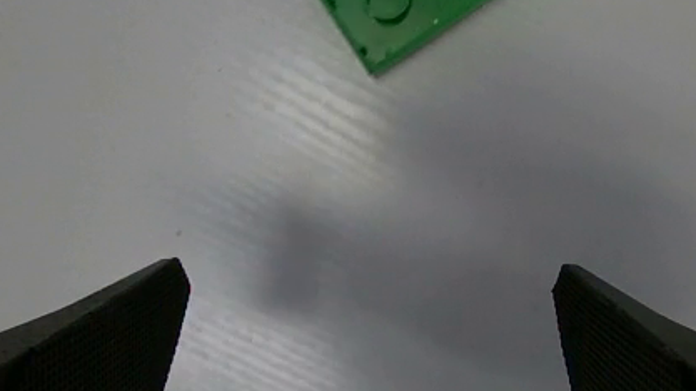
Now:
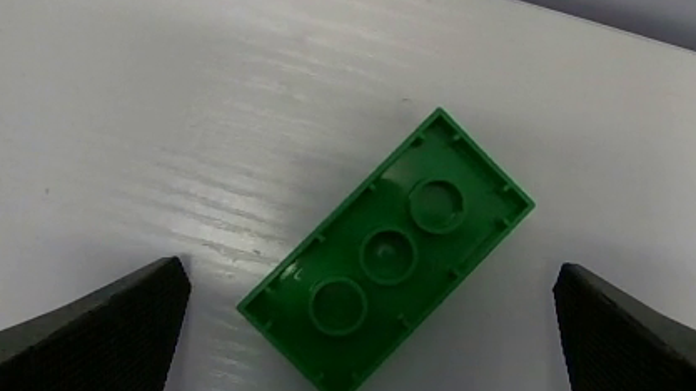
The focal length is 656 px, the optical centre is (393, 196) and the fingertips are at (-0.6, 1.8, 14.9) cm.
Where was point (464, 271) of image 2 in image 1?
out of view
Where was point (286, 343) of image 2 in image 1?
[339, 15]
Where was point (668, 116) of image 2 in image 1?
out of view
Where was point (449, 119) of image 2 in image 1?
out of view
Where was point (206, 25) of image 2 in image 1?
out of view
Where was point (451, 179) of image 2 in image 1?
out of view
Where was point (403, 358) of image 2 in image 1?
[431, 56]
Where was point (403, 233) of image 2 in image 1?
out of view
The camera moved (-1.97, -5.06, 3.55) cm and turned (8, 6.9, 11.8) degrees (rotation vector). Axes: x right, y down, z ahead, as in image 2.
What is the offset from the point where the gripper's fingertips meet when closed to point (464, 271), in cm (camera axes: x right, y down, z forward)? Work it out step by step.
Match in image 1: out of view, so can't triangulate
Depth by eye ≈ 14.8 cm
Right of the camera = (x - centre x) · depth / focal length = (464 - 393) · 14.8 / 656 = 1.6 cm
Down from the camera = (y - centre y) · depth / focal length = (271 - 196) · 14.8 / 656 = 1.7 cm
Offset = (right, down, depth) - fingertips = (1.6, 1.7, 14.8) - (-0.6, 1.8, 14.9) = (2.2, -0.1, -0.1) cm
Would closing now pinch that exact spot? maybe
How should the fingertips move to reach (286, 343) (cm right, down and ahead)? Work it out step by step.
Match in image 1: (339, 15)
Lens distortion: small
Corrected for the turn = (339, 15) rotated by (-8, -6.9, -11.8) degrees = (235, 130)
Shift in y = 130 - 343 = -213 px
Pixels from centre = 130 - 196 = -66 px
Depth = (focal length · move down - pixels from centre · move ahead) / shift = (656 · (-5.06) - (-66) · 3.55) / (-213) = (-3319.36 - (-234.3)) / (-213) = -3085.06 / (-213) = 14.5 cm
Right of the camera = (x - centre x) · depth / focal length = (286 - 393) · 14.5 / 656 = -2.4 cm
Down from the camera = (y - centre y) · depth / focal length = (343 - 196) · 14.5 / 656 = 3.2 cm
Offset = (right, down, depth) - fingertips = (-2.4, 3.2, 14.5) - (-0.6, 1.8, 14.9) = (-1.8, 1.4, -0.4) cm
Would closing now pinch that exact spot? yes
